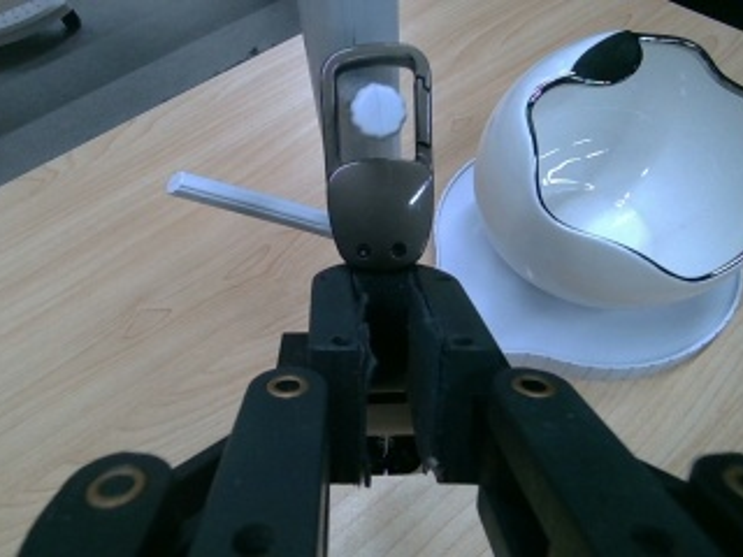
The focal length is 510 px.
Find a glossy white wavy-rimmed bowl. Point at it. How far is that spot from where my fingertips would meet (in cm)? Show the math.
Where the fingertips would meet: pixel (373, 312), depth ≈ 11.4 cm
Glossy white wavy-rimmed bowl: pixel (632, 152), depth ≈ 27.8 cm
Forward = object depth - fingertip depth = 27.8 - 11.4 = 16.4 cm
Right of the fingertips ≈ 15.8 cm
Down from the fingertips ≈ -7.8 cm
Distance = sqrt(forward^2 + right^2 + down^2) = sqrt(16.4^2 + 15.8^2 + (-7.8)^2) = 24.1 cm
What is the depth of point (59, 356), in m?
0.300
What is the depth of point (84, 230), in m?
0.352
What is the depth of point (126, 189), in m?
0.370
